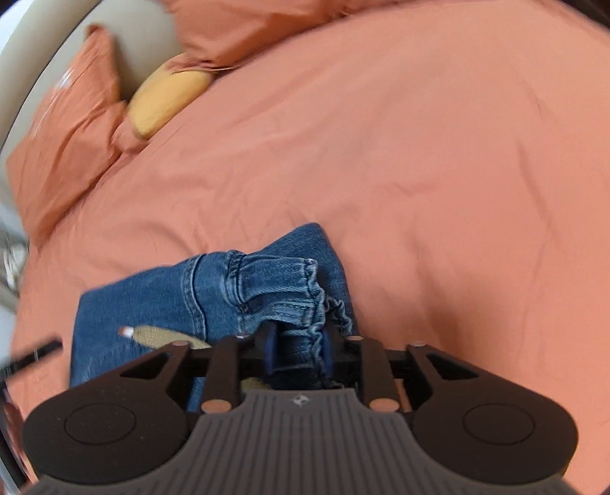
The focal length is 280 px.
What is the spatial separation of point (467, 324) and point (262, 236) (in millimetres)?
172

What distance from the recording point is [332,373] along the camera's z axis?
0.302 feet

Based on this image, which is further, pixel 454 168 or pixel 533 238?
pixel 454 168

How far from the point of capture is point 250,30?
388mm

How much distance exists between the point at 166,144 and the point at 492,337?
1.713 feet

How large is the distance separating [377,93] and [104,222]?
1.564ft

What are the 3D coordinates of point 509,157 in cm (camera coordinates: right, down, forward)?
(16.3, -8.1, 17.5)

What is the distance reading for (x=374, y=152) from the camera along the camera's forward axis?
0.752 feet

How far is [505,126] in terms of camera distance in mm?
185

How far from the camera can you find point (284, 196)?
24.7 centimetres

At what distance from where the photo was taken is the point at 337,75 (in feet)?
1.006

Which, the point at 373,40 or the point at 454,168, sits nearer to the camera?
the point at 454,168

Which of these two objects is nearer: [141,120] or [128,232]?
[128,232]

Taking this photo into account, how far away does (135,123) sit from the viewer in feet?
1.569

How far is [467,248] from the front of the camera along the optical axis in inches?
6.59

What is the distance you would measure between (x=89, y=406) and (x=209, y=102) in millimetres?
511

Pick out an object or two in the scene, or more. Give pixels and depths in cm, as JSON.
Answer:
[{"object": "gathered waistband", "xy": [305, 293], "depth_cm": 14.1}]

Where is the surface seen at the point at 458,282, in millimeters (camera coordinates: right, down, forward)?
(97, 15, 163)
